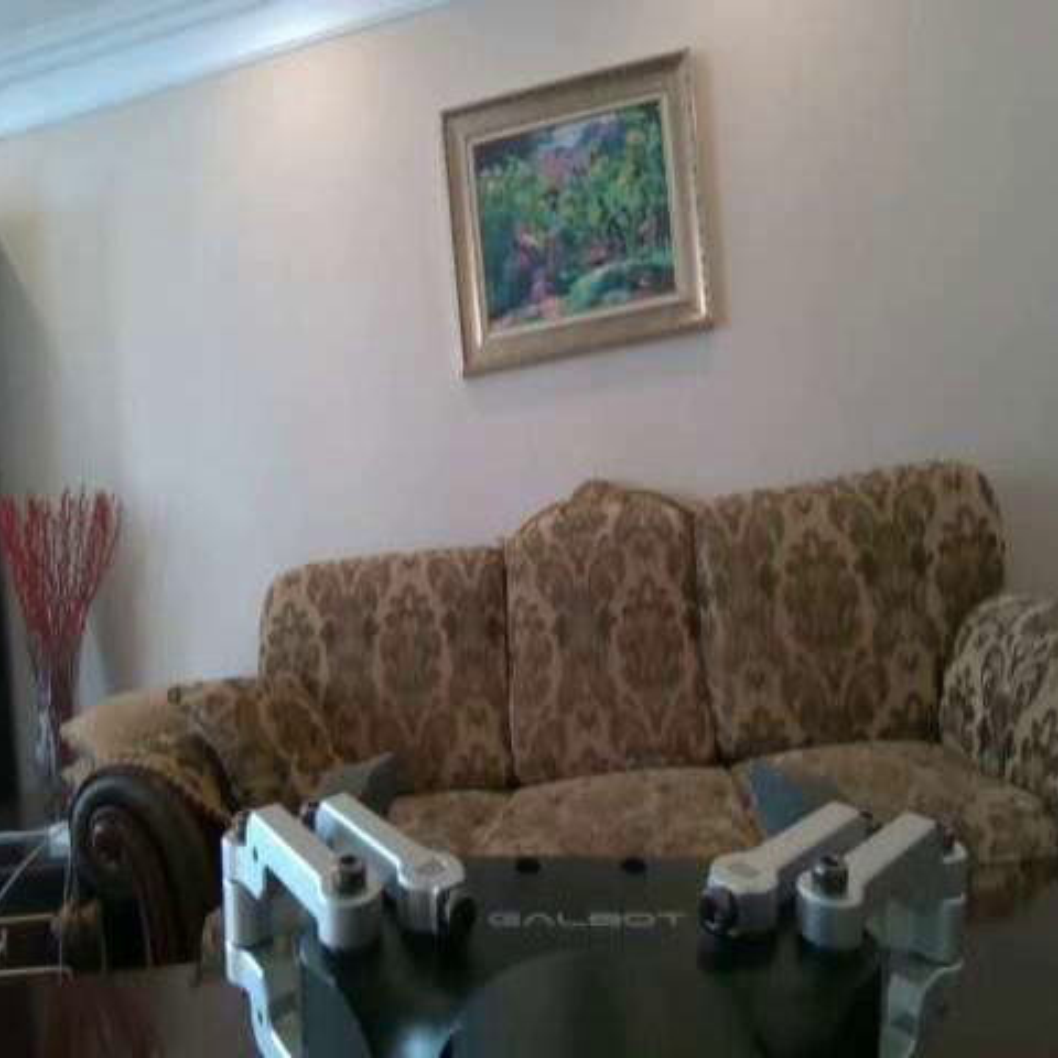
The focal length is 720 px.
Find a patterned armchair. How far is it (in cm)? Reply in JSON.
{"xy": [576, 688], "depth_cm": 189.3}
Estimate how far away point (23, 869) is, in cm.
163.1
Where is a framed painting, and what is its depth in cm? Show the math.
Pixel: (571, 175)
Edge pixels: (453, 224), (699, 203)
Size in the image = √((699 − 453)² + (224 − 203)²) = 247 px
Physical size ≈ 77.2 cm
Distance = focal length × physical size ÷ size in the image = 720 × 77.2 ÷ 247 = 225.0 cm
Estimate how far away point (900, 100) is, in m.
2.10
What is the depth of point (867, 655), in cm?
175.2
